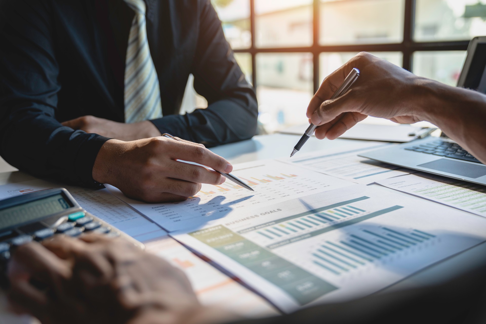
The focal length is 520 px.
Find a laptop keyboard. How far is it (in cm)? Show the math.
Pixel: (444, 150)
Endpoints: (405, 147), (480, 162)
Size in the image = sqrt((480 - 405)**2 + (162 - 147)**2) = 76 px
Physical size ~ 11.6 cm
Distance from the camera = focal length * physical size / size in the image = 520 * 11.6 / 76 = 79.4 cm
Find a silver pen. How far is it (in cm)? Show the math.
Pixel: (223, 174)
Endpoints: (164, 133), (253, 191)
Size in the image = sqrt((253 - 164)**2 + (191 - 133)**2) = 106 px
Physical size ~ 13.1 cm
Distance from the camera = focal length * physical size / size in the image = 520 * 13.1 / 106 = 64.3 cm
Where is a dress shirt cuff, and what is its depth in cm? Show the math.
Pixel: (89, 160)
Endpoints: (84, 185), (93, 133)
Size in the image = sqrt((93 - 84)**2 + (185 - 133)**2) = 53 px
Physical size ~ 6.8 cm
Distance from the camera = focal length * physical size / size in the image = 520 * 6.8 / 53 = 66.7 cm
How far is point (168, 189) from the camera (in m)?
0.618
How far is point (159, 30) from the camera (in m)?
1.042
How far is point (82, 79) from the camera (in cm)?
98.5
